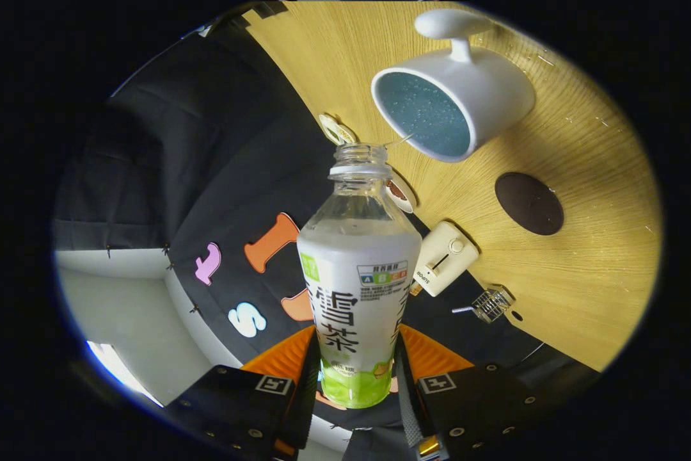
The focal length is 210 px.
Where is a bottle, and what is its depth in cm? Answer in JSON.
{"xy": [359, 237], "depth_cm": 7.9}
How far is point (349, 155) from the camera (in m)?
0.087
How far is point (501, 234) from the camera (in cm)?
30.8
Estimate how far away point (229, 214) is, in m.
0.929
